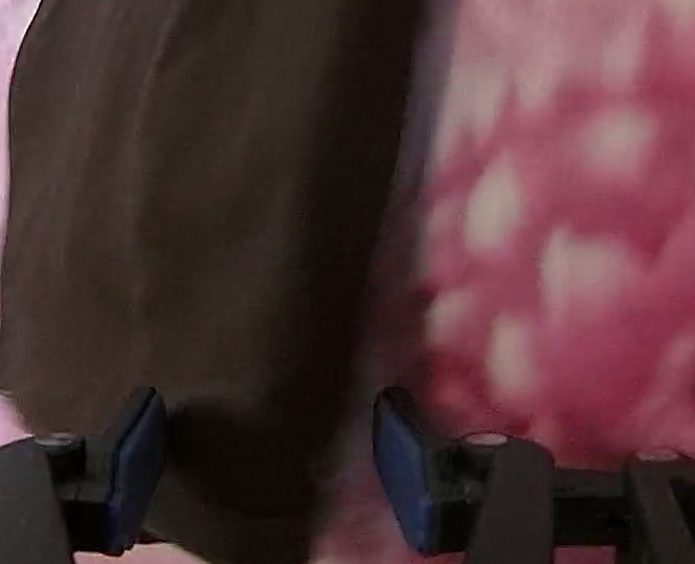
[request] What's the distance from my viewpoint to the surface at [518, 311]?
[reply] 15.4 centimeters
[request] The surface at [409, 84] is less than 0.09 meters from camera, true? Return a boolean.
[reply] false
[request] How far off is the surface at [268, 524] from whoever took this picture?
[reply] 16.2 centimeters
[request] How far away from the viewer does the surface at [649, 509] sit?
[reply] 8.5 centimeters
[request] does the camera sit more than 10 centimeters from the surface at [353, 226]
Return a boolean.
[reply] true
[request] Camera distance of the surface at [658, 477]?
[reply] 9.3 centimeters
